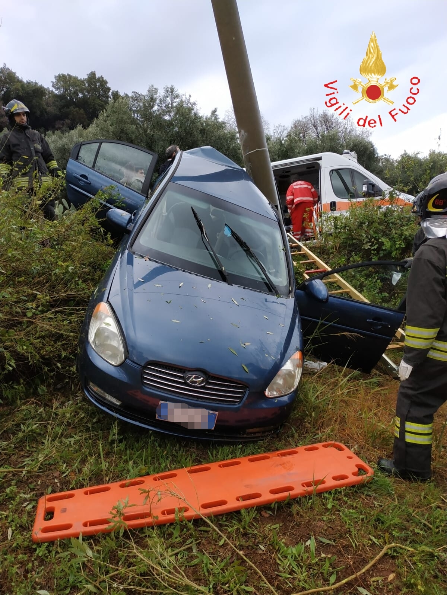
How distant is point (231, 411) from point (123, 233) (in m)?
2.60

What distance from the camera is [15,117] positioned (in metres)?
5.36

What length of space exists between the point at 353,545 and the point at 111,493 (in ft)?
4.21

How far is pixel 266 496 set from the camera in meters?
2.29

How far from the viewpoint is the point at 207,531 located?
2.11m

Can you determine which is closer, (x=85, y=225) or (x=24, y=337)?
(x=24, y=337)

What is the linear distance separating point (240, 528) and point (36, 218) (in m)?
3.30

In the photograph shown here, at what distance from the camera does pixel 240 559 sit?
196cm

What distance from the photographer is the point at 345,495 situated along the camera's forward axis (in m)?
2.44

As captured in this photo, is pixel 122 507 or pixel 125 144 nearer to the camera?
pixel 122 507

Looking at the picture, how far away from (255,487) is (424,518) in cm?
95

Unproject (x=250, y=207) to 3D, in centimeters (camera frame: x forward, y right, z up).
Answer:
(394, 25, 86)

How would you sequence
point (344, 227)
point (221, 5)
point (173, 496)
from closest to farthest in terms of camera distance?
point (173, 496) < point (221, 5) < point (344, 227)

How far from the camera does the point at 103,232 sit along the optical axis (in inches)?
195

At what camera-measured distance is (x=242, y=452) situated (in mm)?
2680

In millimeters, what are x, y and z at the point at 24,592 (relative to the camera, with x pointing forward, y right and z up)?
(1696, -818, -1214)

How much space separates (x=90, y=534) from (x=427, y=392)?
2051 millimetres

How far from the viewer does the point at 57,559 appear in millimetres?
1866

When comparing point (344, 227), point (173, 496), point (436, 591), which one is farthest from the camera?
point (344, 227)

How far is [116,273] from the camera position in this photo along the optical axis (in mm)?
3029

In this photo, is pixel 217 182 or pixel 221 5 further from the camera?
pixel 221 5

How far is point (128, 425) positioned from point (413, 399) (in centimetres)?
178

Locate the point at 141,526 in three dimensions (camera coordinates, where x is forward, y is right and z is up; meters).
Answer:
(2.05, -0.41, -1.14)
